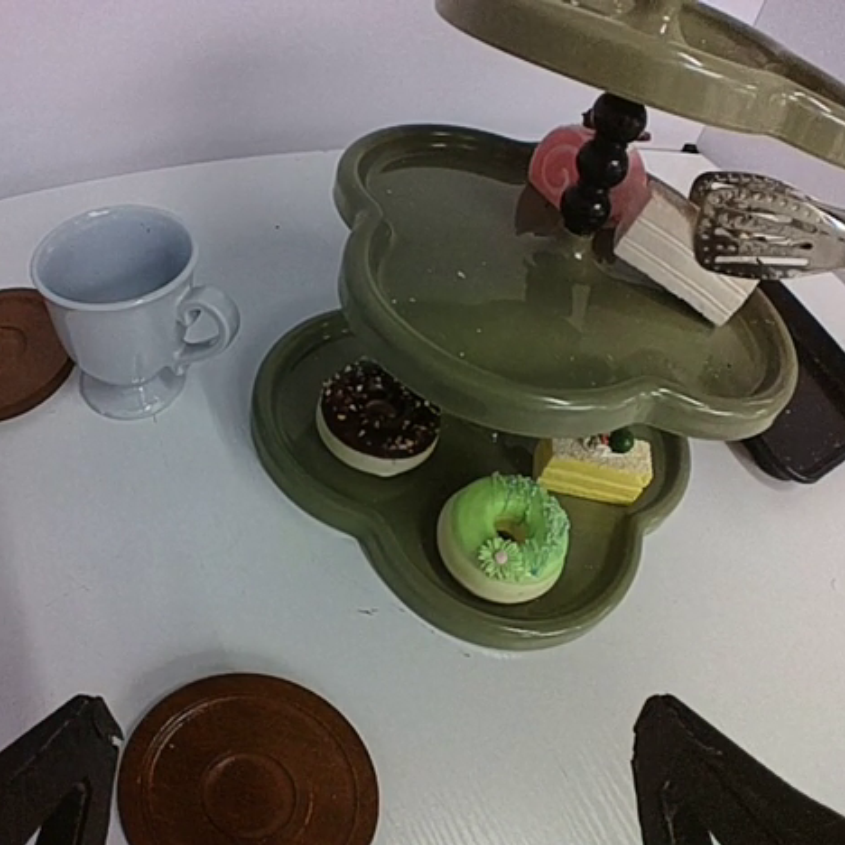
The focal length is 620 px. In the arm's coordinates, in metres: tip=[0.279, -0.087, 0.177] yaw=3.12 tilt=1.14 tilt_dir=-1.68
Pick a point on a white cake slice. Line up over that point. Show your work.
White cake slice: at (665, 244)
Going straight down, the gripper lands at: (301, 805)
Gap right in the image ≈ 0.132 m
Gap up in the image ≈ 0.199 m
Image right, in the arm's axes = (cos(yaw), sin(yaw)) = (cos(3.12), sin(3.12)) = (-1.000, 0.022)
Image up, in the arm's axes = (-sin(yaw), cos(yaw)) = (-0.022, -1.000)
Move = gap right × image right + gap up × image up = 0.132 × (-1.000, 0.022) + 0.199 × (-0.022, -1.000) = (-0.136, -0.196) m
New position = tip + move = (0.279, -0.087) + (-0.136, -0.196) = (0.143, -0.283) m
Distance to move = √((-0.136)² + (-0.196)²) = 0.239 m
Lined up before the move (within 0.02 m)? 0.239 ≥ 0.02, so no
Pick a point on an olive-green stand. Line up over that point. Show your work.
Olive-green stand: at (450, 271)
Going straight down, the gripper lands at: (301, 805)
Gap right in the image ≈ 0.039 m
Gap up in the image ≈ 0.192 m
Image right, in the arm's axes = (cos(yaw), sin(yaw)) = (cos(3.12), sin(3.12)) = (-1.000, 0.022)
Image up, in the arm's axes = (-sin(yaw), cos(yaw)) = (-0.022, -1.000)
Move = gap right × image right + gap up × image up = 0.039 × (-1.000, 0.022) + 0.192 × (-0.022, -1.000) = (-0.043, -0.191) m
New position = tip + move = (0.279, -0.087) + (-0.043, -0.191) = (0.236, -0.278) m
Distance to move = √((-0.043)² + (-0.191)²) = 0.196 m
Lined up before the move (within 0.02 m)? 0.196 ≥ 0.02, so no
